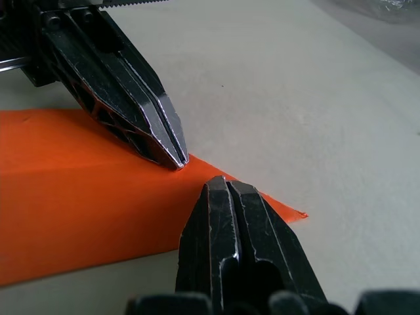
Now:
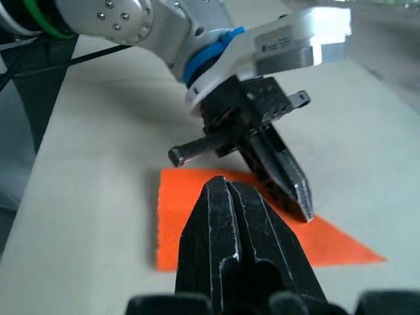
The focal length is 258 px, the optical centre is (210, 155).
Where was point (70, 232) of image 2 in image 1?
out of view
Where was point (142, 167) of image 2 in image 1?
out of view
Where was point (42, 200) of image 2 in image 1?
out of view
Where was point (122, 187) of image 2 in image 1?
out of view
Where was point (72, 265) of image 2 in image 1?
out of view
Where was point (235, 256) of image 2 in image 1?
on the gripper
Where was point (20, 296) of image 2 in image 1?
out of view
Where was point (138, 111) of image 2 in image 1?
out of view
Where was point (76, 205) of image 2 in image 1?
out of view
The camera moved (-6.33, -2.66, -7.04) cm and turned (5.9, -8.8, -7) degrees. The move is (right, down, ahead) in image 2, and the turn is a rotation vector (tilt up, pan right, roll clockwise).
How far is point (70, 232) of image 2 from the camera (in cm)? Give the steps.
Same point in image 1: out of view, so can't triangulate
Depth: about 15.9 cm
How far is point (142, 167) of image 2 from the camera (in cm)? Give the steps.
Same point in image 1: out of view, so can't triangulate
Depth: about 20.1 cm
